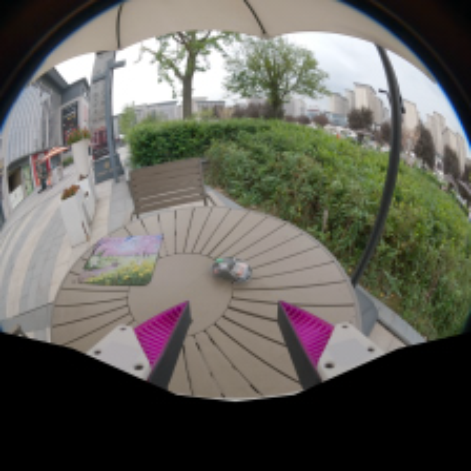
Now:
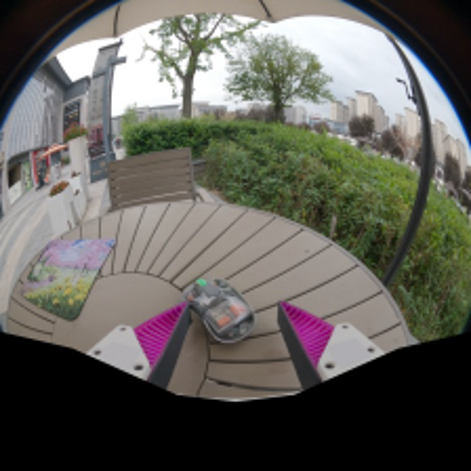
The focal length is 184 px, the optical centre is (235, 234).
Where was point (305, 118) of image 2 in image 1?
[304, 111]
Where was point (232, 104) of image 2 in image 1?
[230, 101]
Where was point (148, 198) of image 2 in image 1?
[168, 200]
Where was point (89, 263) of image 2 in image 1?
[147, 250]
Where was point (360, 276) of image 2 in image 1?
[318, 252]
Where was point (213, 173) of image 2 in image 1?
[216, 172]
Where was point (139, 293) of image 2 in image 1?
[190, 263]
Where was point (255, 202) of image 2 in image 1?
[256, 198]
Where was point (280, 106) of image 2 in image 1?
[278, 102]
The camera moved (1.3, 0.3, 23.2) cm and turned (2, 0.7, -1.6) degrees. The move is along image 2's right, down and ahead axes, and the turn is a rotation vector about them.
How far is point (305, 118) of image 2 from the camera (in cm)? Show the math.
In image 1: (304, 111)
Lens distortion: too large to triangulate
Depth ≈ 536.1 cm
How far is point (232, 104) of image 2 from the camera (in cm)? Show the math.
In image 1: (230, 101)
Lens distortion: too large to triangulate
Depth ≈ 490.9 cm
